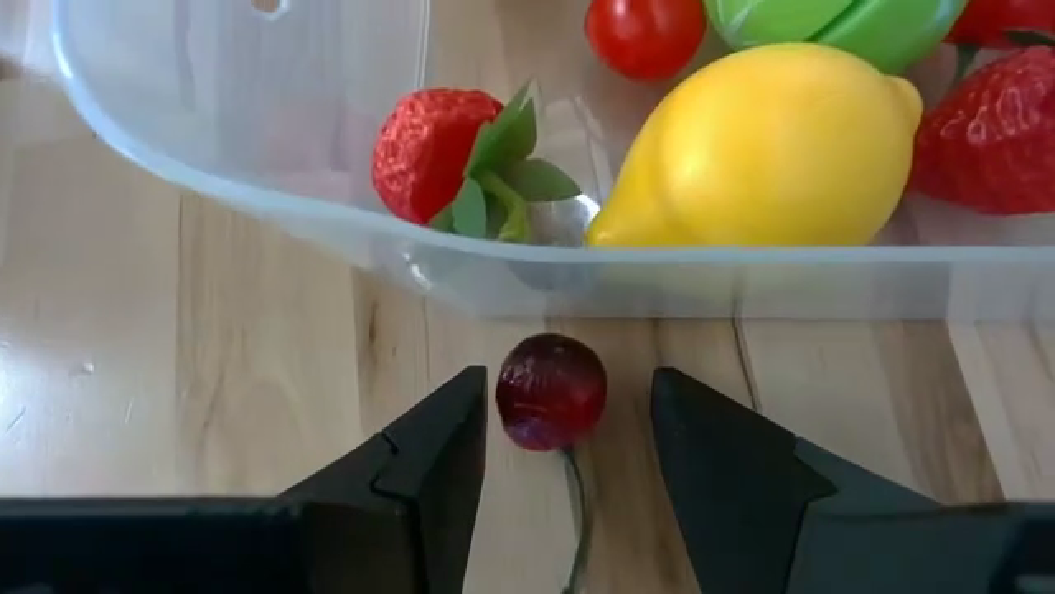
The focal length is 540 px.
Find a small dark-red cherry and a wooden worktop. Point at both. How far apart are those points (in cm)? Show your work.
Small dark-red cherry: pixel (553, 391), depth ≈ 9.7 cm
Wooden worktop: pixel (216, 363), depth ≈ 12.1 cm
Offset across the image ≈ 7.6 cm
Depth offset = 12.1 − 9.7 = 2.4 cm
Distance = √(offset across the image² + depth offset²) = √(7.6² + 2.4²) = 8.0 cm
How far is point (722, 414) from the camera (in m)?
0.082
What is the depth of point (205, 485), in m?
0.115
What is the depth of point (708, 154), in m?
0.085
